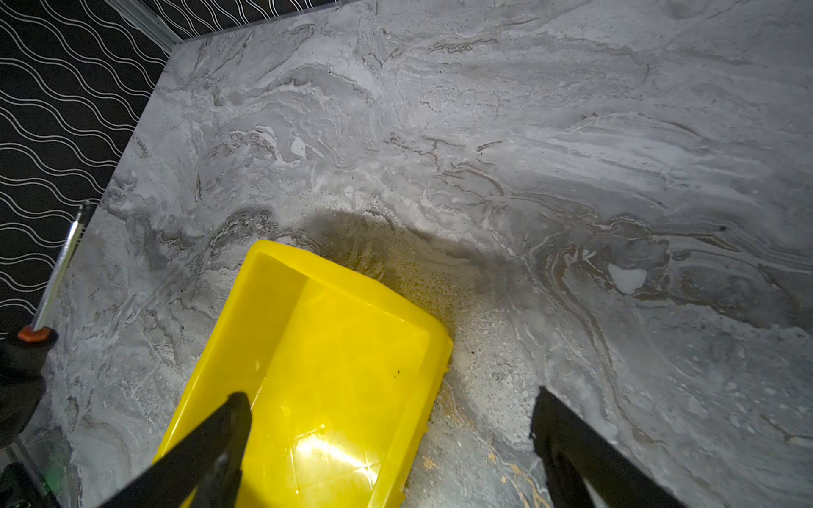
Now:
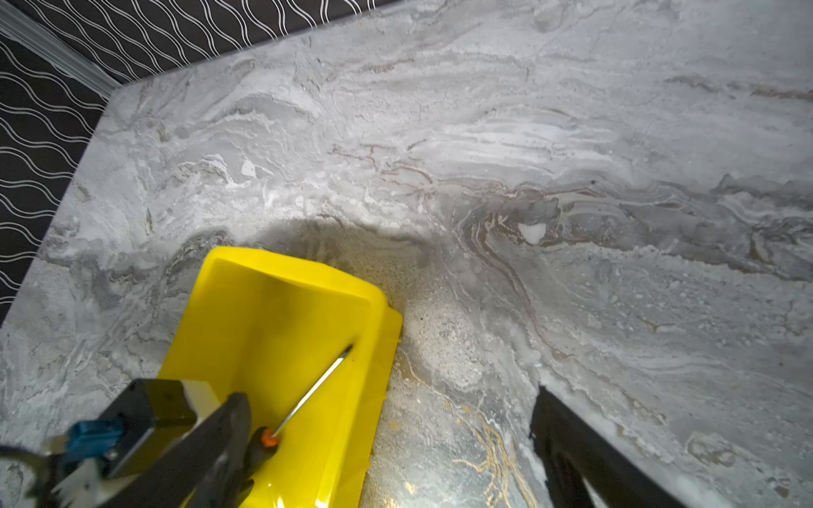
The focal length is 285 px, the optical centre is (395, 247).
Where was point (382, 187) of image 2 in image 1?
[443, 191]
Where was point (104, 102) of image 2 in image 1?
[166, 57]
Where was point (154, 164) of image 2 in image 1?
[207, 129]
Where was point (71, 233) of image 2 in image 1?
[129, 187]
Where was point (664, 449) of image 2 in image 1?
out of view
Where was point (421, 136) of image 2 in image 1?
[496, 137]
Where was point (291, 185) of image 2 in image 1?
[341, 172]
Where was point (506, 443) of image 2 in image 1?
out of view
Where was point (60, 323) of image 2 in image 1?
[115, 273]
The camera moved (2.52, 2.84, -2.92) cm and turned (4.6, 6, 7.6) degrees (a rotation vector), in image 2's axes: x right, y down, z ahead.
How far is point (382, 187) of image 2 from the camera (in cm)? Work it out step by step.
Same point in image 1: (443, 191)
Lens distortion: small
With the camera's turn undone = (443, 191) rotated by (-4.6, -6, -7.6) degrees = (406, 211)
Shift in x = 406 - 382 = 24 px
Pixels from centre = 406 - 395 = 11 px
Depth = (focal length × move right - pixels from centre × move ahead) / shift = (285 × 2.52 - 11 × (-2.92)) / 24 = (718.2 - (-32.12)) / 24 = 750.32 / 24 = 31.3 cm
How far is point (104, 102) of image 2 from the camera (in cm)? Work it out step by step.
Same point in image 1: (166, 57)
Lens distortion: small, but non-square pixels can throw off triangulation
Depth ≈ 65.5 cm
